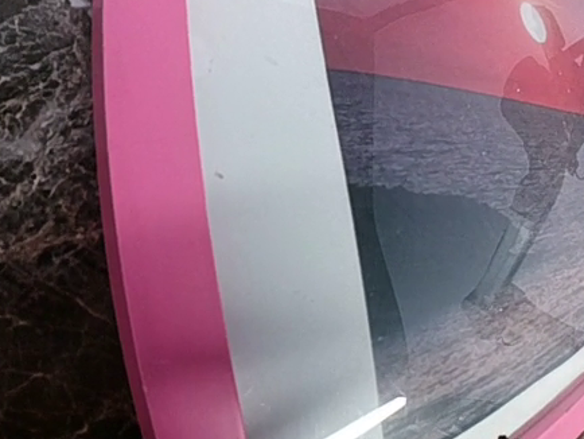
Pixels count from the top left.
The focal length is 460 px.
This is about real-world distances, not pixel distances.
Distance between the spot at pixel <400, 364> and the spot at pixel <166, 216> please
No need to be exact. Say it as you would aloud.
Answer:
Eighty-six millimetres.
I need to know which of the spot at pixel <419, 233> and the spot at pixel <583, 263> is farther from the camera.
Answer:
The spot at pixel <583, 263>.
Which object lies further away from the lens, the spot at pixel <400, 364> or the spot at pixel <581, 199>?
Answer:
The spot at pixel <581, 199>.
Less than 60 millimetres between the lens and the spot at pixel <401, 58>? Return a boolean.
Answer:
False
